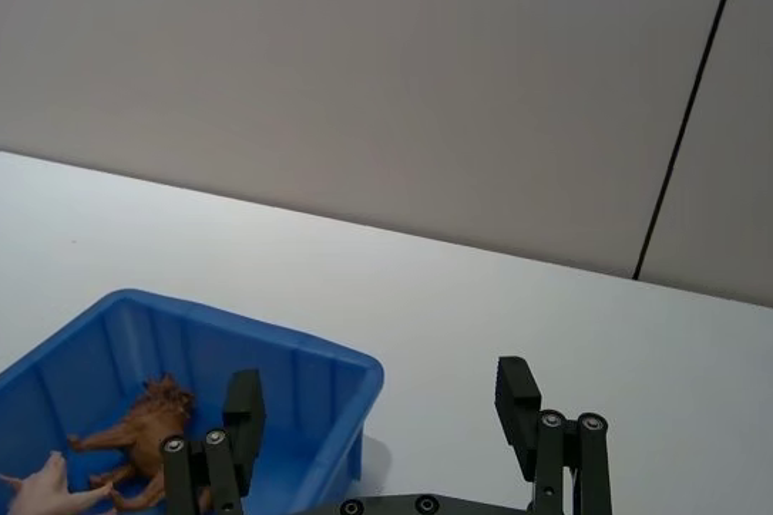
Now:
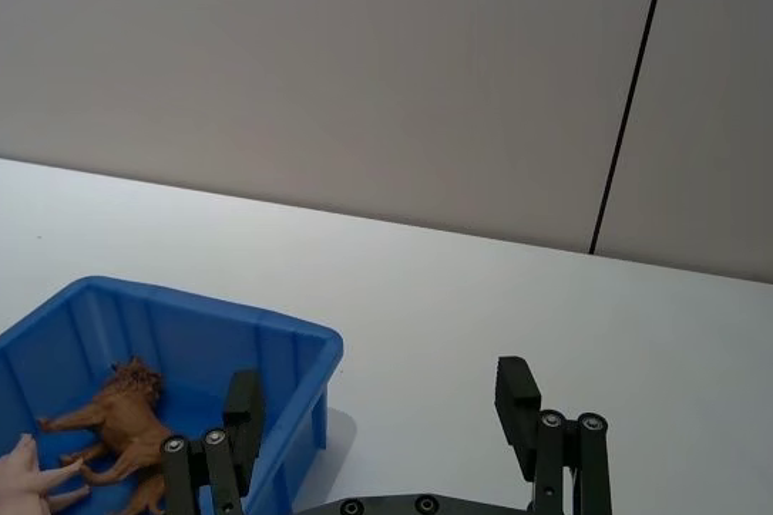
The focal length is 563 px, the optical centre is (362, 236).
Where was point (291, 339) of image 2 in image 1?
[329, 366]
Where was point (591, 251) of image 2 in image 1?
[635, 276]
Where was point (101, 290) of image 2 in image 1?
[136, 305]
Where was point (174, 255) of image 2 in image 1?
[206, 267]
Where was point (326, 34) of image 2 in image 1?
[368, 47]
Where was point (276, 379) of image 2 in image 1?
[312, 404]
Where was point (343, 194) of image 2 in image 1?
[379, 209]
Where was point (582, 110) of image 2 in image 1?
[633, 130]
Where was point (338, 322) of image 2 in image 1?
[372, 343]
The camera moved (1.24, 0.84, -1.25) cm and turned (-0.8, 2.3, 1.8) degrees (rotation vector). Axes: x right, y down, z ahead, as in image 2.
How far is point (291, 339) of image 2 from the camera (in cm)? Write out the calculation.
Same point in image 1: (329, 366)
Lens distortion: small
Without the rotation = (329, 366) rotated by (0.8, -2.3, -1.8) degrees = (310, 359)
Parallax in y = 359 - 339 = 20 px
Pixels from centre = 359 - 236 = 123 px
Depth = (focal length × move down - pixels from centre × move ahead) / parallax = (563 × 0.84 - 123 × (-1.25)) / 20 = (472.92 - (-153.75)) / 20 = 626.67 / 20 = 31.3 cm
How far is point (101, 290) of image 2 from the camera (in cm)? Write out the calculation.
Same point in image 1: (136, 305)
Lens distortion: small
Without the rotation = (136, 305) rotated by (0.8, -2.3, -1.8) degrees = (112, 306)
Parallax in y = 306 - 290 = 16 px
Pixels from centre = 306 - 236 = 70 px
Depth = (focal length × move down - pixels from centre × move ahead) / parallax = (563 × 0.84 - 70 × (-1.25)) / 16 = (472.92 - (-87.5)) / 16 = 560.42 / 16 = 35.0 cm
